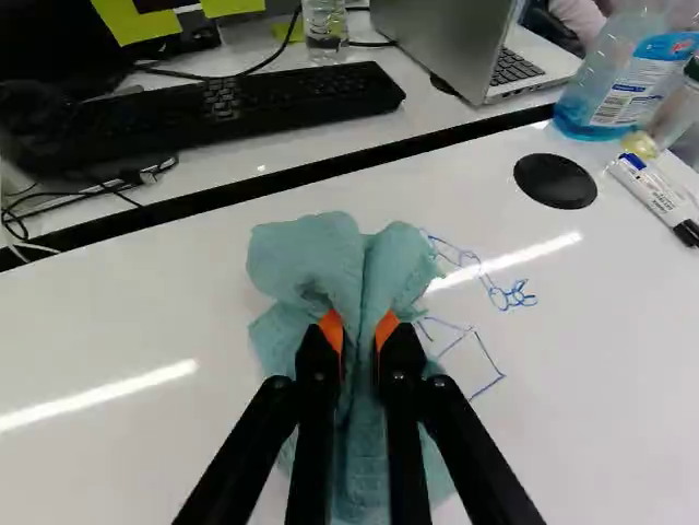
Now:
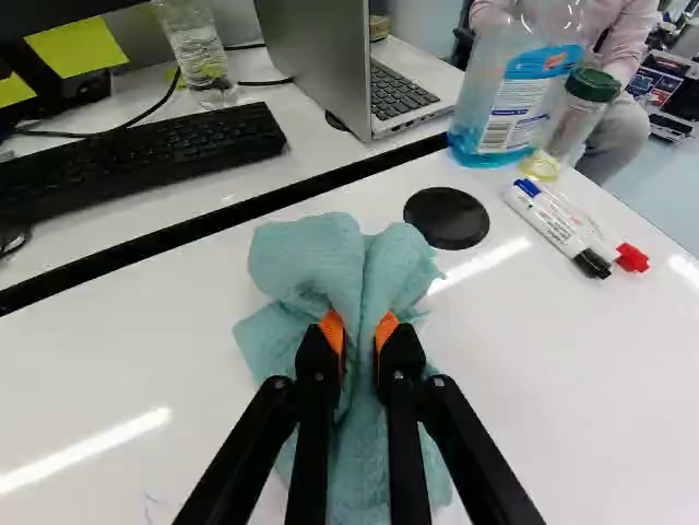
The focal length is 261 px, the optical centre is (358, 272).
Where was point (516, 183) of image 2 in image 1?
[621, 156]
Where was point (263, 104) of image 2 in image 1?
[374, 63]
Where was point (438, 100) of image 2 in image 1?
[543, 72]
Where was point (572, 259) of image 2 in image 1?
[672, 229]
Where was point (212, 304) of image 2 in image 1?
hidden
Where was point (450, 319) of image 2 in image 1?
[563, 265]
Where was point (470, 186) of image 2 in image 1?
[575, 155]
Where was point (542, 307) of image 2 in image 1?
[645, 265]
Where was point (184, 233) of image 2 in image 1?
[313, 172]
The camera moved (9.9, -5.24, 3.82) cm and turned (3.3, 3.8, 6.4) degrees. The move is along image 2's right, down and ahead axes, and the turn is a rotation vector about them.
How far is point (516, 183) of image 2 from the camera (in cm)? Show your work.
In image 1: (621, 156)
Lens distortion: too large to triangulate
Depth by eye ~ 28.6 cm
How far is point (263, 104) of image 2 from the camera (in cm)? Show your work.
In image 1: (374, 63)
Lens distortion: small
Corrected for the turn = (374, 63) rotated by (-3.3, -3.8, -6.4) degrees = (335, 87)
Shift in x = 335 - 263 = 72 px
Pixels from centre = 335 - 358 = -23 px
Depth = (focal length * move right - pixels from centre * move ahead) / shift = (261 * 9.9 - (-23) * 3.82) / 72 = (2583.9 - (-87.86)) / 72 = 2671.76 / 72 = 37.1 cm
